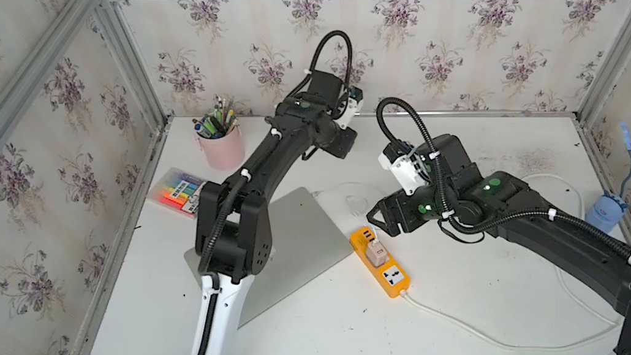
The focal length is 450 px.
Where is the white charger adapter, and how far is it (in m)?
(377, 252), 0.876 m
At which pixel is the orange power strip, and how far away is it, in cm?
(391, 278), 89.3 cm
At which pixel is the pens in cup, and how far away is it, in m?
(223, 121), 1.050 m
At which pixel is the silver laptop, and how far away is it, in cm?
(300, 224), 100.8 cm
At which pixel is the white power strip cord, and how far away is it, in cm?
(418, 303), 88.8 cm
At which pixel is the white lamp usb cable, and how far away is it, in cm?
(529, 175), 109.7 cm
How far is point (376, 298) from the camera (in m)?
0.893
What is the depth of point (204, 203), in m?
0.609
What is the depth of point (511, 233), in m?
0.572
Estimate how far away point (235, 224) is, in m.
0.640
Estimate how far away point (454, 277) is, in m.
0.922
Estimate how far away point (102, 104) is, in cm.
100.8
